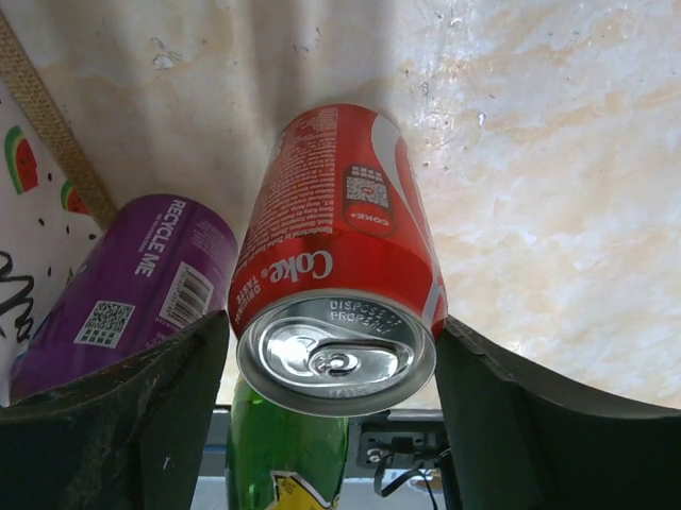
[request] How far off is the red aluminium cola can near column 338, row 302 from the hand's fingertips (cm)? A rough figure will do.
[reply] About 5 cm straight-line.
